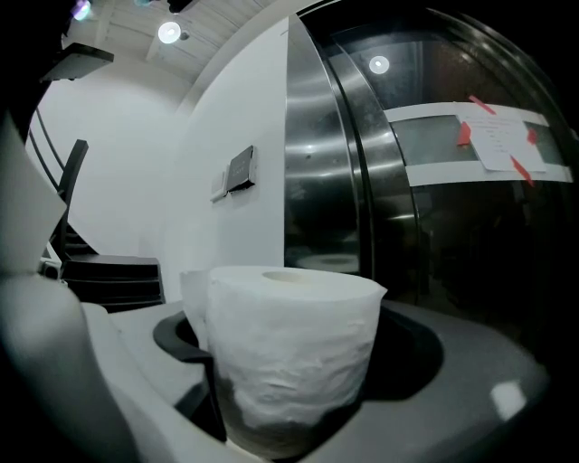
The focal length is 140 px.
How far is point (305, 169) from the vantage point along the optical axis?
135mm

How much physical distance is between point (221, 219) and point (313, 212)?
0.904 ft

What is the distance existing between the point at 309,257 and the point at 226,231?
0.798 ft

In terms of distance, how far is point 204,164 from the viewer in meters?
0.44

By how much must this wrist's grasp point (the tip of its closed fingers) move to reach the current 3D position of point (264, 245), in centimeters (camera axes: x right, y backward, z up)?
(-3.6, -11.5, 2.9)

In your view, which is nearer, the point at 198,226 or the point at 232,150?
the point at 232,150

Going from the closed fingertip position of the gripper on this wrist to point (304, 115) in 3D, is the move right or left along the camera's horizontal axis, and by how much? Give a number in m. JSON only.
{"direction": "right", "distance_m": 0.024}

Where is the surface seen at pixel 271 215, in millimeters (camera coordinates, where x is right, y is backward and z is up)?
(-31, -220, 25)

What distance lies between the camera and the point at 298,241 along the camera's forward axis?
5.23 inches

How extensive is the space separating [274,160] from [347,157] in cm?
15.6

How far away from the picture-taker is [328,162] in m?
0.12

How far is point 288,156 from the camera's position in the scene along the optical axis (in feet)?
0.49

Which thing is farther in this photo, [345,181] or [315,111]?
[315,111]

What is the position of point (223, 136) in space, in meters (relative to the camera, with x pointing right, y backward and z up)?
(-0.231, -0.388, 0.329)

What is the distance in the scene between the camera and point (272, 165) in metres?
0.23

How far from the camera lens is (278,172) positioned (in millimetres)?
221

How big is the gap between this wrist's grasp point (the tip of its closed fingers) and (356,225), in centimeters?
8.3

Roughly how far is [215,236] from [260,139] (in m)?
0.26

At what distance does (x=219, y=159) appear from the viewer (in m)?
0.37

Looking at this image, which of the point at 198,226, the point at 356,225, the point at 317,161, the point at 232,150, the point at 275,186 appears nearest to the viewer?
the point at 356,225

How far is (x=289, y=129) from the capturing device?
0.15 metres

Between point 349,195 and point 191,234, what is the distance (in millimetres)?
527

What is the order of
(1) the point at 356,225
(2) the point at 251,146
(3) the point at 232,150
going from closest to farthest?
(1) the point at 356,225, (2) the point at 251,146, (3) the point at 232,150

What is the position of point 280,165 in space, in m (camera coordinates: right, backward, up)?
(-0.018, -0.219, 0.111)

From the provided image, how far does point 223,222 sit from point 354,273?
30.9 cm
